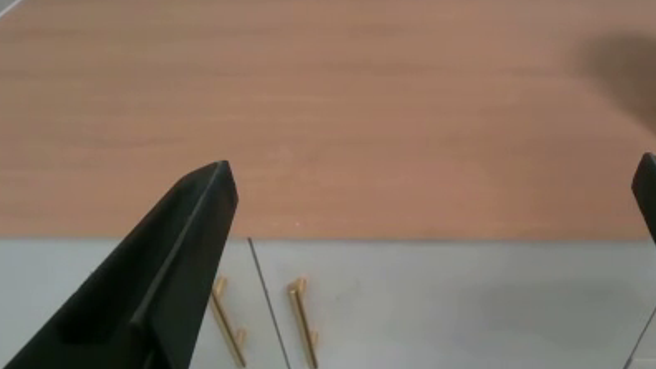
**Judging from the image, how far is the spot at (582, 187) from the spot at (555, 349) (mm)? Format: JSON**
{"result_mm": 208}

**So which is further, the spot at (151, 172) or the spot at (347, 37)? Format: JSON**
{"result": "spot at (347, 37)"}

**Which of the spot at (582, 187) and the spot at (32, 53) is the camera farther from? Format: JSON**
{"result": "spot at (32, 53)"}

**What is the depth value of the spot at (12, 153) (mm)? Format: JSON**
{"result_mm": 525}

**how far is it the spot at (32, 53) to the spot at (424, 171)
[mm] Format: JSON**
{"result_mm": 493}

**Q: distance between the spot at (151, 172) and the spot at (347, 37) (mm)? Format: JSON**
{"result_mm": 277}

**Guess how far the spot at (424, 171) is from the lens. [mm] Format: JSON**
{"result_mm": 442}

